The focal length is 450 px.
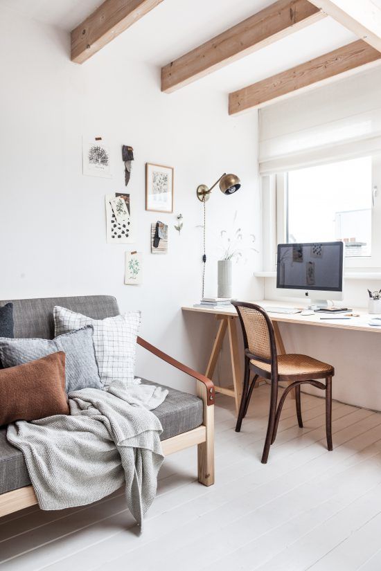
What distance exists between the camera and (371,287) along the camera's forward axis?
3.18 meters

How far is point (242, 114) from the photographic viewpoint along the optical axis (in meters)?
3.62

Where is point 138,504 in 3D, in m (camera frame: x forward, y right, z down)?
(1.77, -0.21, 0.87)

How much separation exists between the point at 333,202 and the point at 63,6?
88.9 inches

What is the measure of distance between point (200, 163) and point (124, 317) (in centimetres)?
151

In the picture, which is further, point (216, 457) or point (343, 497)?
point (216, 457)

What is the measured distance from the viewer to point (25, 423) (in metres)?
1.77

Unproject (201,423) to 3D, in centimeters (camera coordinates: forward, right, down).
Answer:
(213, 5, 66)

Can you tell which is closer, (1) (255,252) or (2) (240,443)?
(2) (240,443)

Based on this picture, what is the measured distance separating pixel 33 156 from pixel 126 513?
1.92 m

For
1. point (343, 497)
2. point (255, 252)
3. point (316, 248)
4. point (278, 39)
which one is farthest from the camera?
point (255, 252)

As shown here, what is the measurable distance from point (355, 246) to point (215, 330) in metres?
1.24

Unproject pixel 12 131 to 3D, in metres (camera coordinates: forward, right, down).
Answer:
(2.46, -0.97, -0.84)

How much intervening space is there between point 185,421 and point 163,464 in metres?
0.46

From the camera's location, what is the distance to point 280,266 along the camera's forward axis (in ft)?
11.1

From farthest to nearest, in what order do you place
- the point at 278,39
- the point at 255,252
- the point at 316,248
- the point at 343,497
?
the point at 255,252 > the point at 316,248 > the point at 278,39 > the point at 343,497

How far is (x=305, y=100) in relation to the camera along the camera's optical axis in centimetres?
346

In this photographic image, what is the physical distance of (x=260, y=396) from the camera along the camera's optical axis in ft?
11.5

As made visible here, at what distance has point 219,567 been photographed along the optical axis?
156cm

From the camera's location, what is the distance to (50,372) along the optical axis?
6.14ft

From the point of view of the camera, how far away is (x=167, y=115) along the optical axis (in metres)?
3.19

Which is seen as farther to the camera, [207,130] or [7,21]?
[207,130]

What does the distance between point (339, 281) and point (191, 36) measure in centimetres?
181
